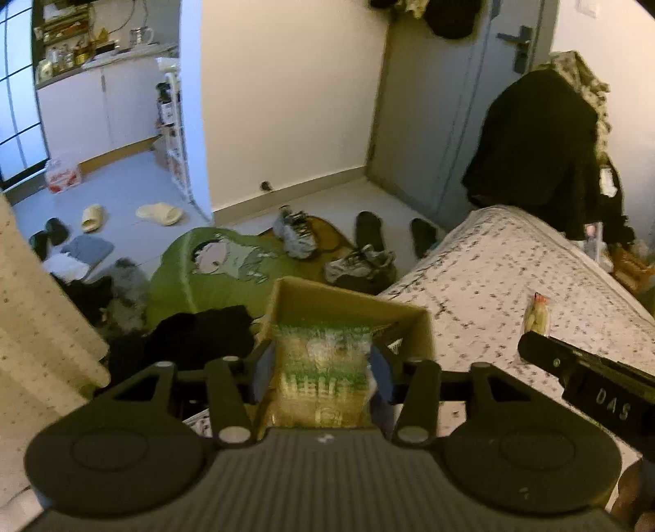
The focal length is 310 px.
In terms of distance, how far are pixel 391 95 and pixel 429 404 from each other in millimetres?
1579

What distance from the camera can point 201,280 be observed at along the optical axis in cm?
99.9

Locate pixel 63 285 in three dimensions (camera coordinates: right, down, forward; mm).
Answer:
(-952, 43, 806)

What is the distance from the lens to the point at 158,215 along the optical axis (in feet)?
3.857

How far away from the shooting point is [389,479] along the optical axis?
4.6 centimetres

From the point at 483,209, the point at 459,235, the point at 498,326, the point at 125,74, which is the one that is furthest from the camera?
the point at 125,74

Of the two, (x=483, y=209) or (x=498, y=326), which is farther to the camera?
(x=483, y=209)

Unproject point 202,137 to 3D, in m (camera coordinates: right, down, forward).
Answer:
(-0.443, -0.493, 0.965)

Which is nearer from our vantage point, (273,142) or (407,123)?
(273,142)

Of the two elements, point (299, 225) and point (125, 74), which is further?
point (125, 74)

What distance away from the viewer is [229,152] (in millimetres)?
1074

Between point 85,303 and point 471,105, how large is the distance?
1.658 m

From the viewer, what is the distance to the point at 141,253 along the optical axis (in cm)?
105.8

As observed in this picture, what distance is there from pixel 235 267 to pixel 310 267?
10.62 inches

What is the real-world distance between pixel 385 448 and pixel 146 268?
117.4 centimetres

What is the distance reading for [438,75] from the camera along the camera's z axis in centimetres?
107.4

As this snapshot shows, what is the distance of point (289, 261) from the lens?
1.107m

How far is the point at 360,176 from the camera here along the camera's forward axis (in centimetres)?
164.3

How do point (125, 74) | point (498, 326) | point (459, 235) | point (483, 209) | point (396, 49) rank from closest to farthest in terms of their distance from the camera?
1. point (498, 326)
2. point (459, 235)
3. point (483, 209)
4. point (396, 49)
5. point (125, 74)

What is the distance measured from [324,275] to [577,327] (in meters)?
0.813

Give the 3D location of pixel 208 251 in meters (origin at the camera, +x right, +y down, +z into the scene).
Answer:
(-0.443, -0.081, 1.101)

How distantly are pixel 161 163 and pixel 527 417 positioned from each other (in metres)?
1.946

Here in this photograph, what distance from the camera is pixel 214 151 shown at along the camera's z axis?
1030mm
